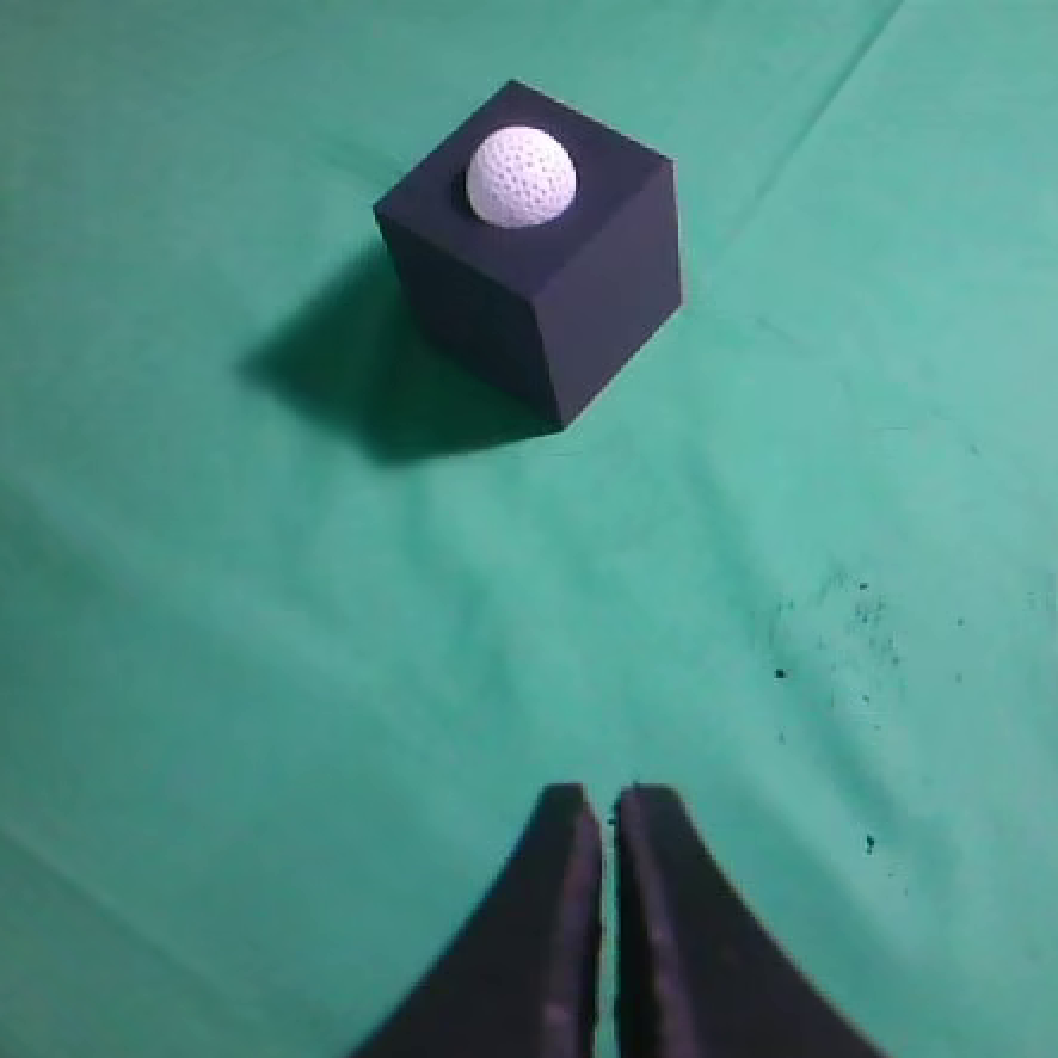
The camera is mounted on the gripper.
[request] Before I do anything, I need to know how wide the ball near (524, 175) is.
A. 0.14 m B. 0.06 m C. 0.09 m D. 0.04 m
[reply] D. 0.04 m
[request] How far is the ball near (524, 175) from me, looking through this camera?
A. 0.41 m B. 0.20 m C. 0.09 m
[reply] A. 0.41 m
